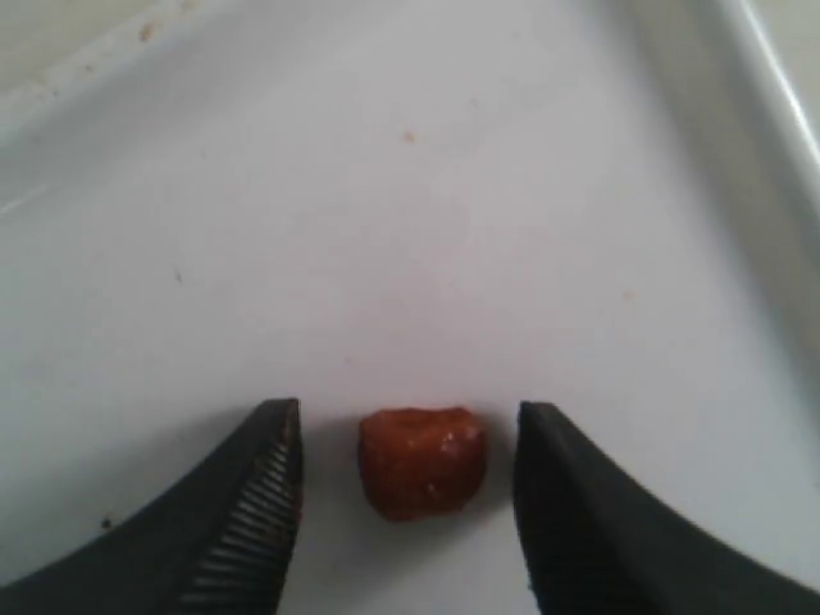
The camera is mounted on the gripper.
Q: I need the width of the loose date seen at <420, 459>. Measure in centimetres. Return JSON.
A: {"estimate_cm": 2.4}
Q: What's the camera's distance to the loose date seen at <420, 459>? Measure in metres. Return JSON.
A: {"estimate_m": 0.111}
